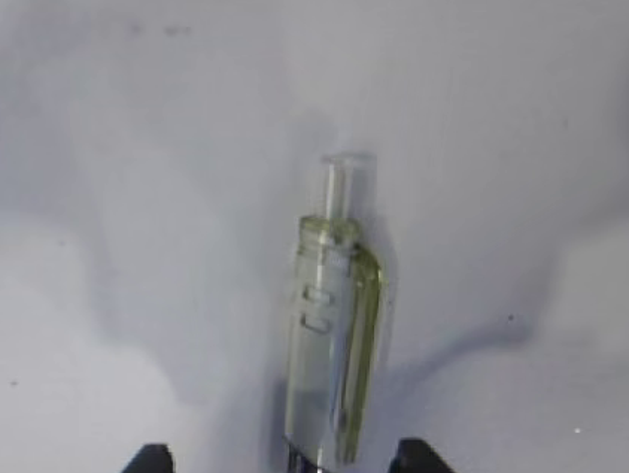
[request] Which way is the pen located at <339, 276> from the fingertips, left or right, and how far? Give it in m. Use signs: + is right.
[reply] +0.011
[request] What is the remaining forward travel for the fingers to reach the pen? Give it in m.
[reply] 0.019
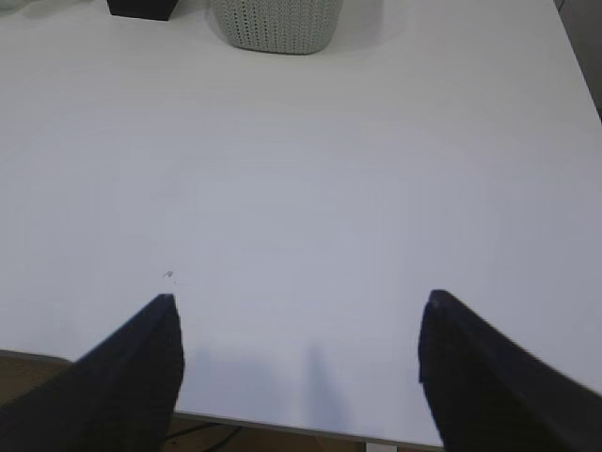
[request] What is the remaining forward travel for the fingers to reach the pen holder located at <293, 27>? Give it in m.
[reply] 0.428
